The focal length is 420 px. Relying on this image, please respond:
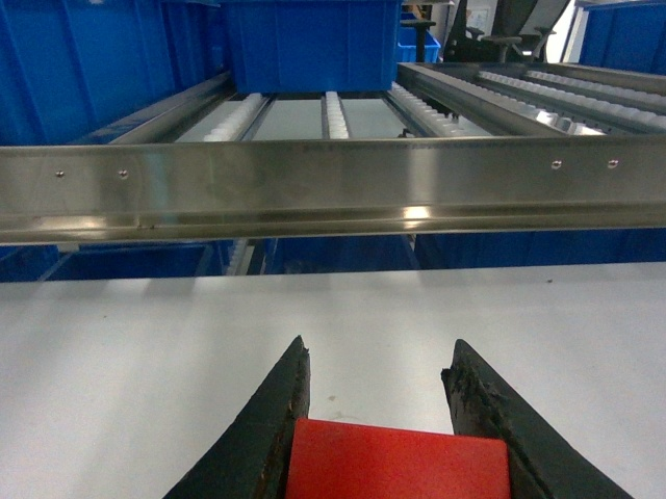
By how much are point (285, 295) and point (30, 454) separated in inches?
10.43

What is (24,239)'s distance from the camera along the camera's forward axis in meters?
0.420

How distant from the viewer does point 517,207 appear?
428mm

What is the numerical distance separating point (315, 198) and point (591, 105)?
642 mm

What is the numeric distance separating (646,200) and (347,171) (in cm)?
31.2

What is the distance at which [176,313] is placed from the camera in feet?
1.503

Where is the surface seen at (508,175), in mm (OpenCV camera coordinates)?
(160, -81, 407)

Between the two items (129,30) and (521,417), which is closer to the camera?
(521,417)

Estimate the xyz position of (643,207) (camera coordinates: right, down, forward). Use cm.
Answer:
(31.2, -5.2, 43.4)

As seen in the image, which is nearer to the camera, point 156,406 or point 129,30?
point 156,406

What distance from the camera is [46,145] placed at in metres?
0.403

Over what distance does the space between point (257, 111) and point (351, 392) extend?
53.2 cm

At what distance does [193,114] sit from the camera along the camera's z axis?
25.21 inches

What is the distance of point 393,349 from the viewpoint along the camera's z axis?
42.1 cm

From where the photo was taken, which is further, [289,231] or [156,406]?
[289,231]

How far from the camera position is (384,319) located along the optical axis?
45.3 cm

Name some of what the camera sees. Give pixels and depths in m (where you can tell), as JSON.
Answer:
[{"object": "large blue crate", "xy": [313, 47]}, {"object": "steel rail", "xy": [333, 191], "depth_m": 0.408}]

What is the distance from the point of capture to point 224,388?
38.4 centimetres
